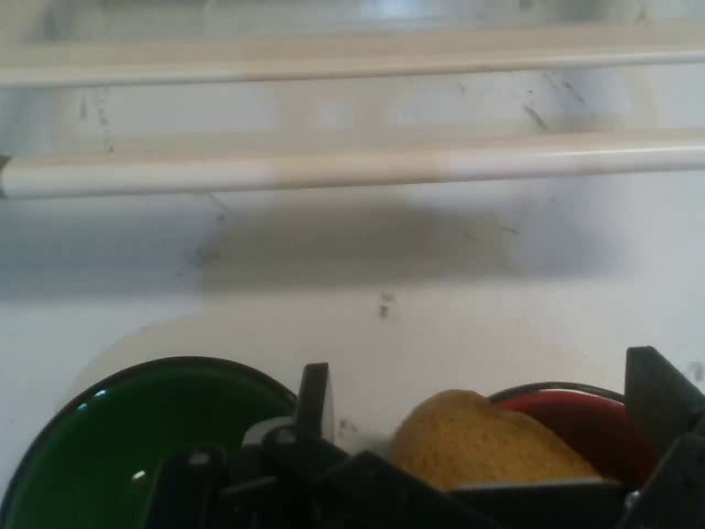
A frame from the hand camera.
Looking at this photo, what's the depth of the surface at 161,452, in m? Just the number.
0.333
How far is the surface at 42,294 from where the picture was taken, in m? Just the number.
0.393
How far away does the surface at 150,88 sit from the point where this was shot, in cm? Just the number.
44.8
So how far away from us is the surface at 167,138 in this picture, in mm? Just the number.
434
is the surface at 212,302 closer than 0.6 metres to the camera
yes
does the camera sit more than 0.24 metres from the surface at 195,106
yes
